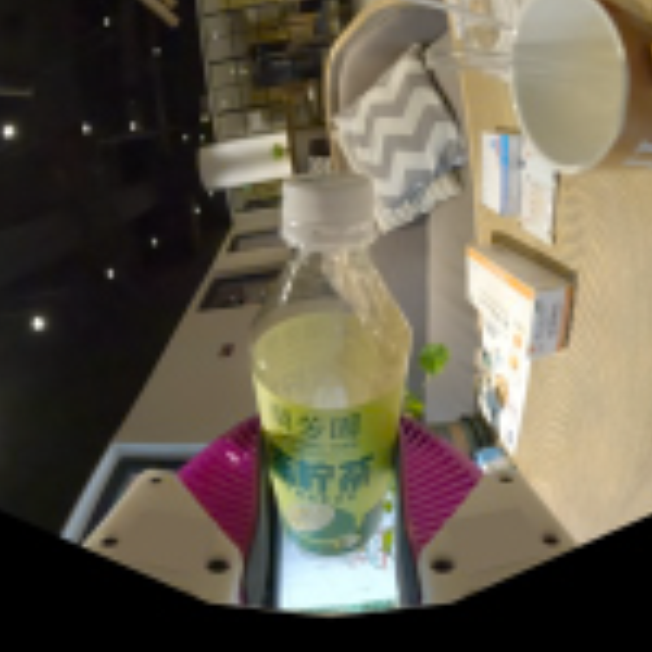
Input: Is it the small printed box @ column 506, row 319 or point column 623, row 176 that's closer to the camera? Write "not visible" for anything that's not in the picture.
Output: point column 623, row 176
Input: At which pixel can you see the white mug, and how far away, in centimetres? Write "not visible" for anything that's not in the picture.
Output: column 562, row 71, 13.7cm
